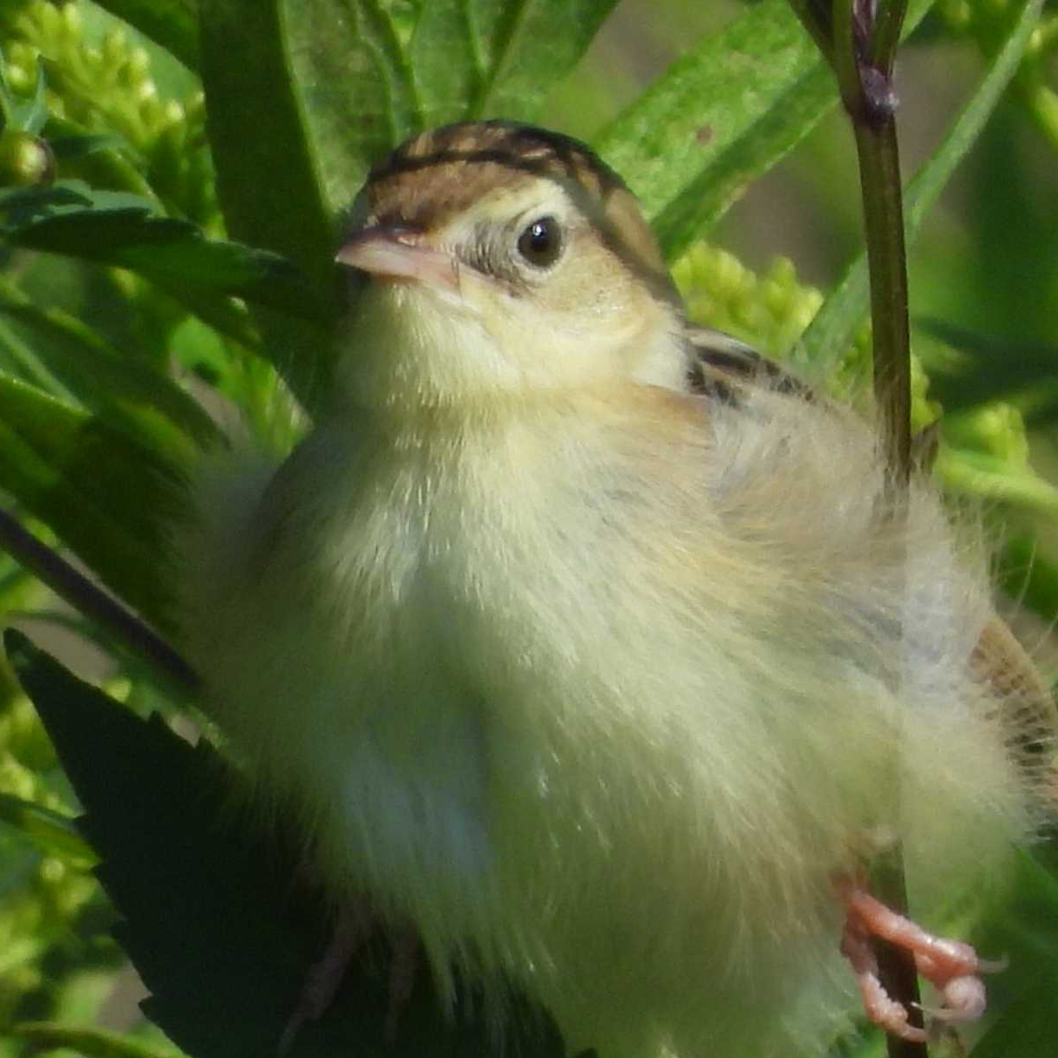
Across, is the small bird bigger than 2 centimetres?
A: No
B: Yes
B
Tell me the distance from the viewpoint to the small bird.
A: 6.0 centimetres
B: 10.8 centimetres
C: 19.5 centimetres
D: 35.4 centimetres
C
